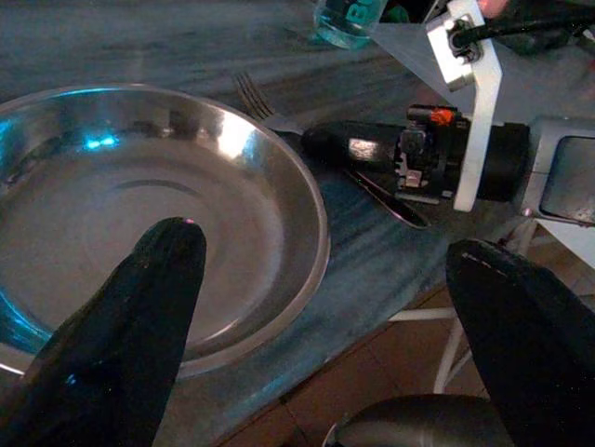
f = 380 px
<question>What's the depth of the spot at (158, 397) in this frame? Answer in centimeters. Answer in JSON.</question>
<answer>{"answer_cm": 7.2}</answer>
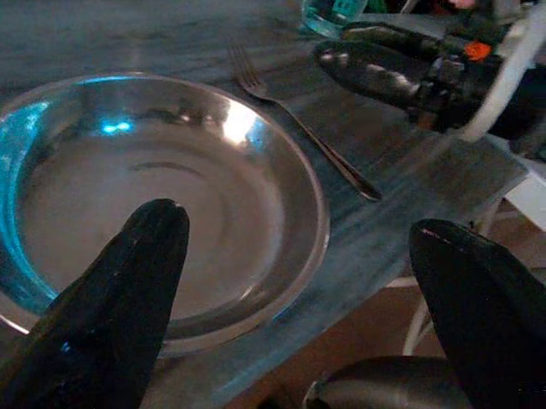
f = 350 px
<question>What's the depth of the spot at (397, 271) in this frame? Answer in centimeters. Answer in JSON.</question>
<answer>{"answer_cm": 21.5}</answer>
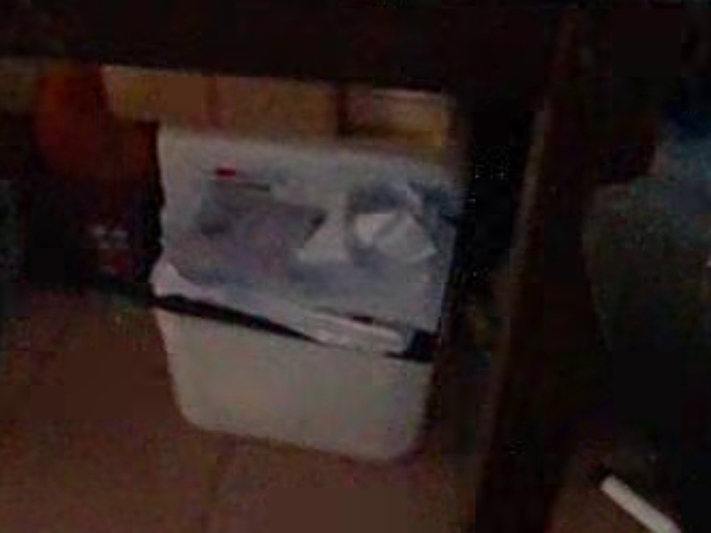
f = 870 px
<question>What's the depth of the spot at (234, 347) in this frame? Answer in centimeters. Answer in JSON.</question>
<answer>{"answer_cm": 95.8}</answer>
